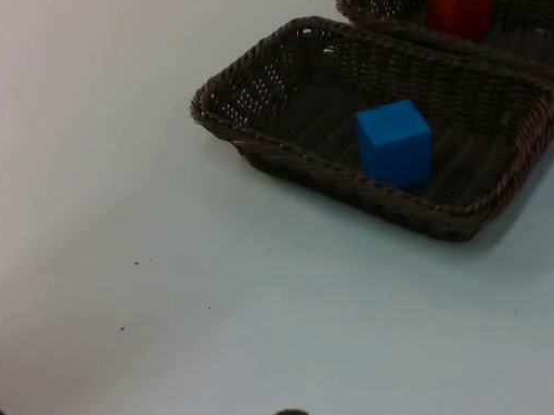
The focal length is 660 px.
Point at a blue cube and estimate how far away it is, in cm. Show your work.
Position in the image: (395, 134)
Opposite edges: (359, 153), (432, 138)
Size in pixels = sqrt((432 - 359)^2 + (153 - 138)^2) = 75 px
True size ≈ 6.5 cm
Distance = focal length * true size / size in pixels = 660 * 6.5 / 75 = 57.2 cm
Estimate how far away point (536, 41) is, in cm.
70.1
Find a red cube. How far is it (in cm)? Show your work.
Position in the image: (464, 17)
Opposite edges: (426, 17), (491, 17)
Size in pixels = 491 - 426 = 65 px
True size ≈ 6.8 cm
Distance = focal length * true size / size in pixels = 660 * 6.8 / 65 = 69.0 cm
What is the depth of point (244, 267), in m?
0.531
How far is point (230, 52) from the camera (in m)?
0.749
